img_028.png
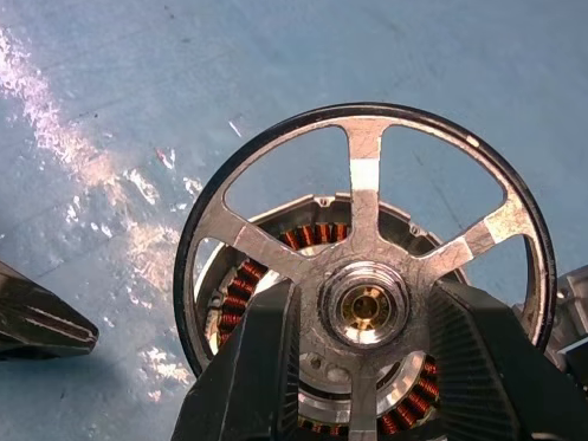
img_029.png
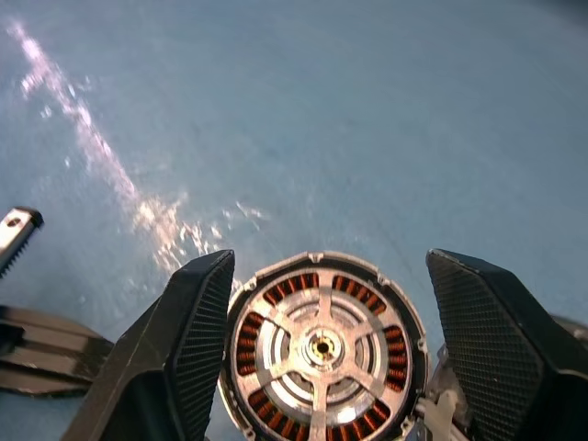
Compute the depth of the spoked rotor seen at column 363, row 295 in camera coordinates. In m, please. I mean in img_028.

0.100 meters.

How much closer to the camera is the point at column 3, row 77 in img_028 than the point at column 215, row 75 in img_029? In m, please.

0.096 meters.

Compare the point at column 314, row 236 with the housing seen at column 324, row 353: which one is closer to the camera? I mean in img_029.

The housing seen at column 324, row 353.

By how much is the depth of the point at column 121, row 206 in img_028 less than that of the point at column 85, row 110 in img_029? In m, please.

0.090 meters.

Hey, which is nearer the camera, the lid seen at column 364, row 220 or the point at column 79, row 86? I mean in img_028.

The lid seen at column 364, row 220.

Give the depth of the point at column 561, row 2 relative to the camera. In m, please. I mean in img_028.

0.295 meters.

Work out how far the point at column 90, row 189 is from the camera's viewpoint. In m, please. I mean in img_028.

0.201 meters.

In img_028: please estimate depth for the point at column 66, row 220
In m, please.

0.193 meters.

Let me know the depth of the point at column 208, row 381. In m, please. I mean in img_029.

0.078 meters.

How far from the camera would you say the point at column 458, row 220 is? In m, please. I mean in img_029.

0.247 meters.

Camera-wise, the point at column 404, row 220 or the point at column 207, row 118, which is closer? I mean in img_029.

The point at column 404, row 220.

